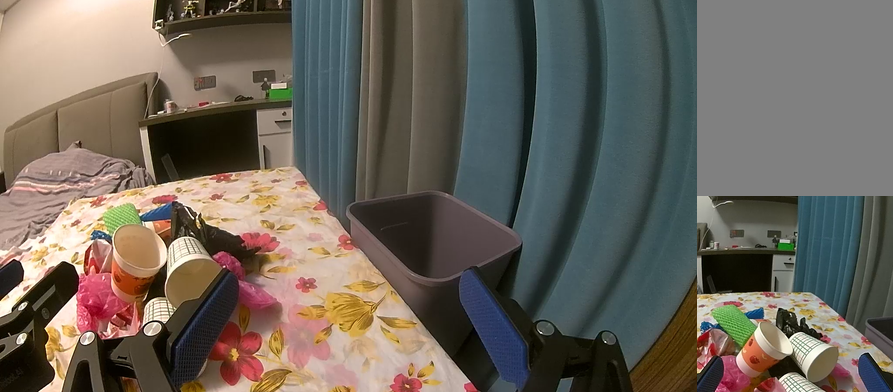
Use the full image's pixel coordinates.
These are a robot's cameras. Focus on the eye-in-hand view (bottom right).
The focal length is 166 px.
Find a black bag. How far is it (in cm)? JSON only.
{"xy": [793, 322], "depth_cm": 33.7}
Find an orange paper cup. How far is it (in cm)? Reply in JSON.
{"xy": [763, 348], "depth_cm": 23.4}
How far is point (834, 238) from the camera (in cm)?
85.3
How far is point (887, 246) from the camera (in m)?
0.543
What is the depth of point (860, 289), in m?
0.682
